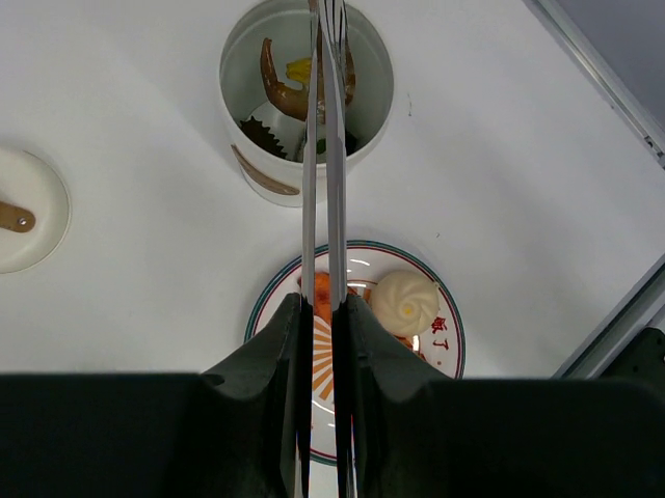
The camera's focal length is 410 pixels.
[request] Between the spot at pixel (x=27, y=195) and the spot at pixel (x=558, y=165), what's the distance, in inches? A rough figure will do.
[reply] I get 19 inches.
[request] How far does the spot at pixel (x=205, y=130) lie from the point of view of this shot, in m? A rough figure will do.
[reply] Roughly 0.37 meters.
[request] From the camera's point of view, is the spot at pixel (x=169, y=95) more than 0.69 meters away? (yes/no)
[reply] No.
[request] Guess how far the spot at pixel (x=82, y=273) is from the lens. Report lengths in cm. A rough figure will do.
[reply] The spot at pixel (x=82, y=273) sits about 35 centimeters away.
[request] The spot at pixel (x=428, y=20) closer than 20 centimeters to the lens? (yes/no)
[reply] No.
